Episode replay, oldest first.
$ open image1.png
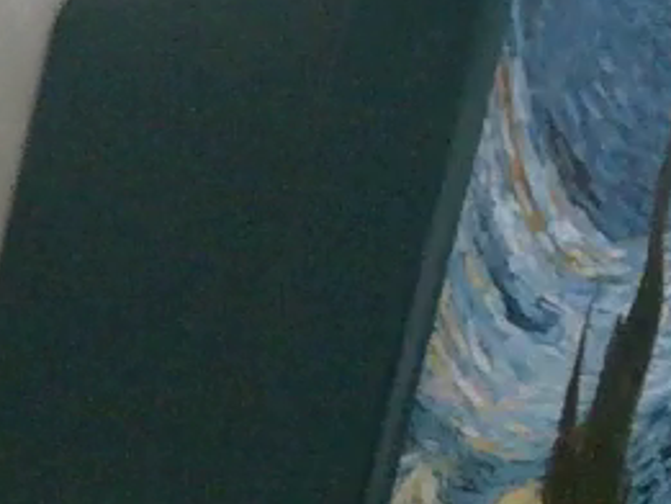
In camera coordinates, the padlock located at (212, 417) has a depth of 9.5 cm.
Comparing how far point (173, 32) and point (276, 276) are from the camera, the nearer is point (276, 276).
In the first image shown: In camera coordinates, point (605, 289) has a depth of 10.0 cm.
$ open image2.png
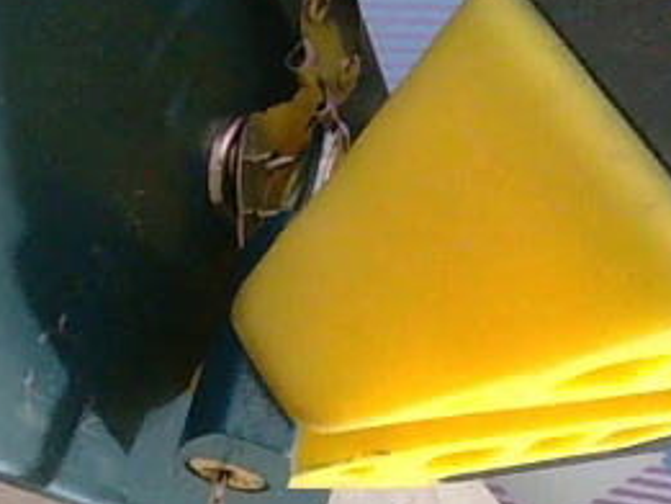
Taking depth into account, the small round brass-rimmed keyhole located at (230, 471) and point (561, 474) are 59.4 cm apart.
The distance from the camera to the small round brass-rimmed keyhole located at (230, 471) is 9.6 cm.
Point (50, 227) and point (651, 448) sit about 9.1 cm from each other.
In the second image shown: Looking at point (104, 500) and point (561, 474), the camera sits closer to point (104, 500).
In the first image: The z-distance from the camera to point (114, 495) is 10.3 cm.
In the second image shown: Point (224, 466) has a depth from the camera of 9.4 cm.
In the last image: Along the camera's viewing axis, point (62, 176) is 8.6 cm out.
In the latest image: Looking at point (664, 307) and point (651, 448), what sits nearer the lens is point (664, 307).
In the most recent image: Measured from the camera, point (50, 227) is 8.6 cm away.
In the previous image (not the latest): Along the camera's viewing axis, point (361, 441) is 8.3 cm out.
